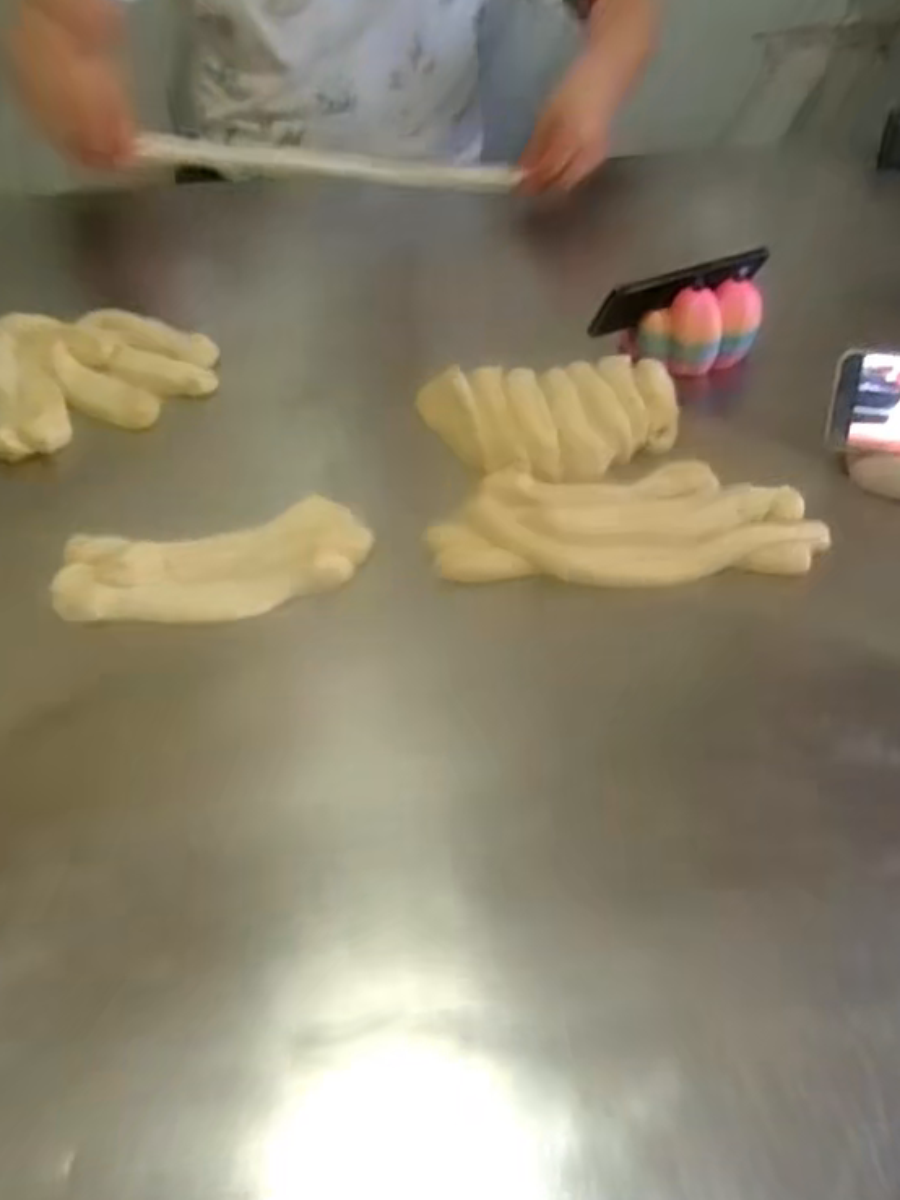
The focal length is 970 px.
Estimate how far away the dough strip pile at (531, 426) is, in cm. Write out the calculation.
Edge pixels: (428, 426), (680, 408)
Actual size ≈ 19.8 cm
Size in pixels = √((680 - 428)² + (426 - 408)²) = 253 px
Depth = focal length · actual size / size in pixels = 970 · 19.8 / 253 = 75.9 cm
